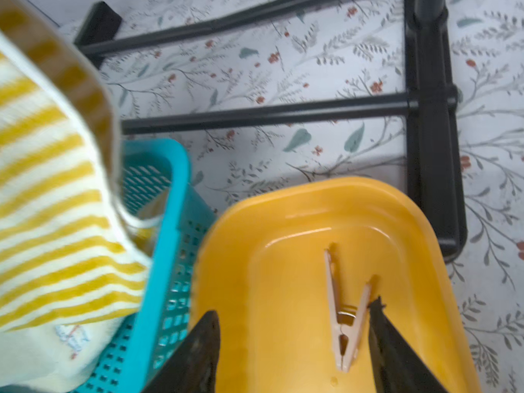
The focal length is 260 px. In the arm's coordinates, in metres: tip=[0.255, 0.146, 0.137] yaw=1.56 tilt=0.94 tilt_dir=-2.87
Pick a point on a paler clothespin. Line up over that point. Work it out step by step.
Paler clothespin: pixel (344, 330)
Where the gripper would land: (352, 317)
Error right in the picture: about -0.006 m
Error up in the picture: about -0.008 m
Picture right, in the arm's axes = (cos(yaw), sin(yaw)) = (cos(1.56), sin(1.56)) = (0.011, 1.000)
Picture up, in the arm's axes = (-sin(yaw), cos(yaw)) = (-1.000, 0.011)
Move = error right * picture right + error up * picture up = -0.006 * (0.011, 1.000) + (-0.008) * (-1.000, 0.011) = (0.008, -0.006) m
New position = tip + move = (0.255, 0.146) + (0.008, -0.006) = (0.263, 0.140) m
Distance to move = sqrt(0.008^2 + (-0.006)^2) = 0.010 m
Lined up before the move (within 0.02 m)? 0.010 < 0.02, so yes
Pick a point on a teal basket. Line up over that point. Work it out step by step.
Teal basket: pixel (150, 335)
Where the gripper would land: (352, 317)
Error right in the picture: about -0.092 m
Error up in the picture: about -0.008 m
Picture right, in the arm's axes = (cos(yaw), sin(yaw)) = (cos(1.56), sin(1.56)) = (0.011, 1.000)
Picture up, in the arm's axes = (-sin(yaw), cos(yaw)) = (-1.000, 0.011)
Move = error right * picture right + error up * picture up = -0.092 * (0.011, 1.000) + (-0.008) * (-1.000, 0.011) = (0.007, -0.092) m
New position = tip + move = (0.255, 0.146) + (0.007, -0.092) = (0.262, 0.054) m
Distance to move = sqrt(0.007^2 + (-0.092)^2) = 0.092 m
Lined up before the move (within 0.02 m)? 0.092 >= 0.02, so no
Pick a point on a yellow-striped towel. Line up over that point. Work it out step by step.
Yellow-striped towel: pixel (35, 258)
Where the gripper would land: (352, 317)
Error right in the picture: about -0.205 m
Error up in the picture: about 0.033 m
Picture right, in the arm's axes = (cos(yaw), sin(yaw)) = (cos(1.56), sin(1.56)) = (0.011, 1.000)
Picture up, in the arm's axes = (-sin(yaw), cos(yaw)) = (-1.000, 0.011)
Move = error right * picture right + error up * picture up = -0.205 * (0.011, 1.000) + 0.033 * (-1.000, 0.011) = (-0.035, -0.205) m
New position = tip + move = (0.255, 0.146) + (-0.035, -0.205) = (0.220, -0.059) m
Distance to move = sqrt((-0.035)^2 + (-0.205)^2) = 0.208 m
Lined up before the move (within 0.02 m)? 0.208 >= 0.02, so no
